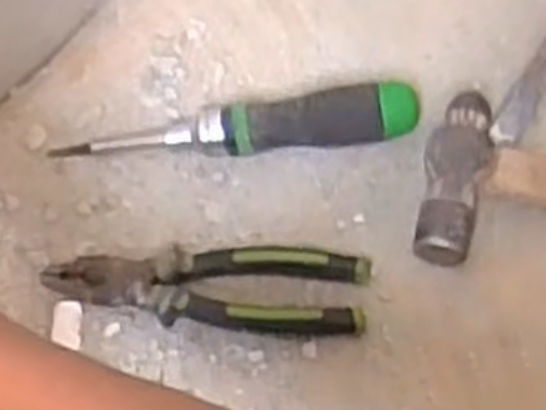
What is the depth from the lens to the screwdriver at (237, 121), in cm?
67.4
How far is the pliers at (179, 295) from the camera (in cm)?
65.0
